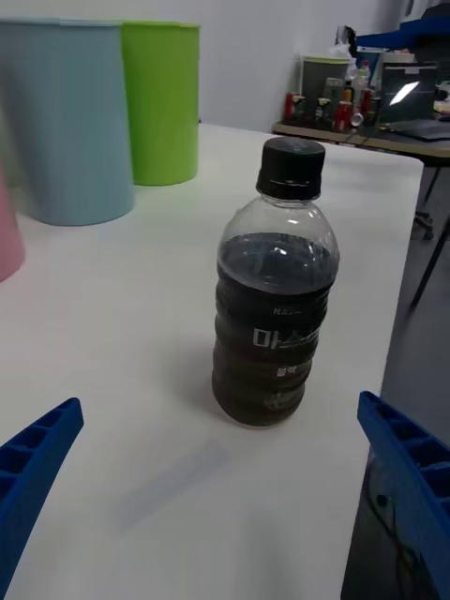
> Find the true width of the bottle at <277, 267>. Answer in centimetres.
6.2 cm
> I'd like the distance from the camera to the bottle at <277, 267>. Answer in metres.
0.184 m
